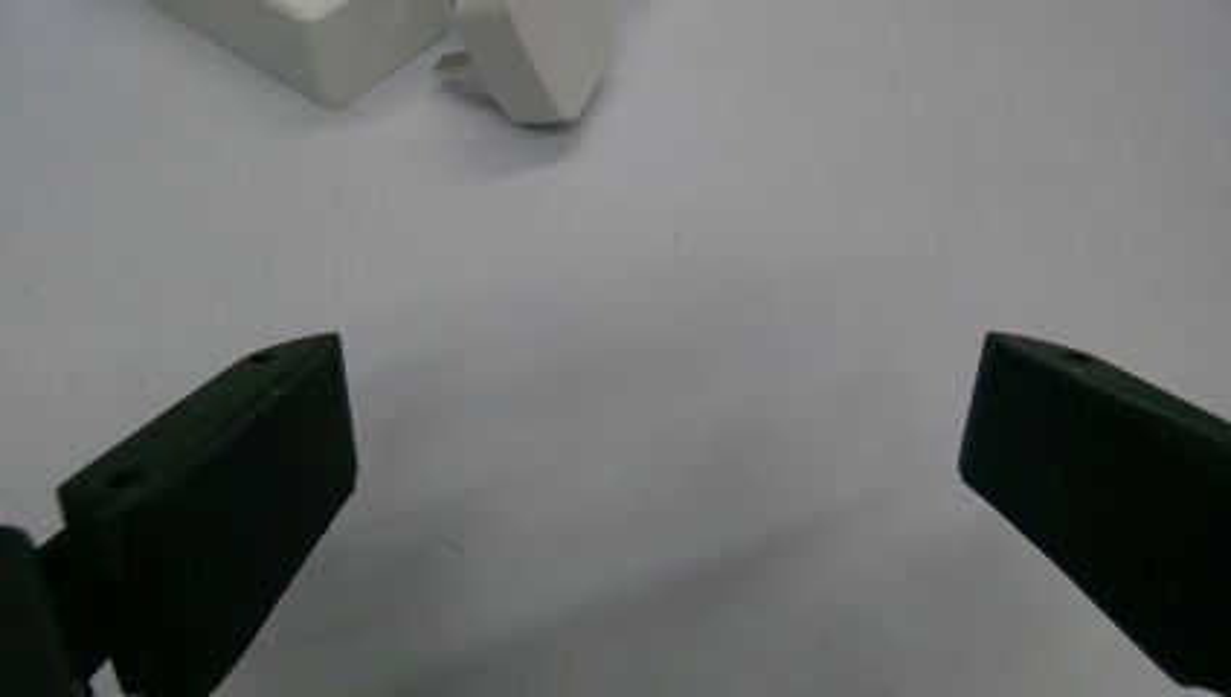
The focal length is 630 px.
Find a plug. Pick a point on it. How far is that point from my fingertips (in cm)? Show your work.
Where the fingertips would meet: pixel (669, 390), depth ≈ 11.4 cm
Plug: pixel (535, 53), depth ≈ 13.9 cm
Ahead = object depth - fingertip depth = 13.9 - 11.4 = 2.5 cm
Right of the fingertips ≈ -2.7 cm
Down from the fingertips ≈ -7.3 cm
Straight-line distance = sqrt(ahead^2 + right^2 + down^2) = sqrt(2.5^2 + (-2.7)^2 + (-7.3)^2) = 8.2 cm
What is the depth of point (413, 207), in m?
0.144
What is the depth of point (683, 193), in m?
0.154
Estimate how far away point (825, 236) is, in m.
0.151
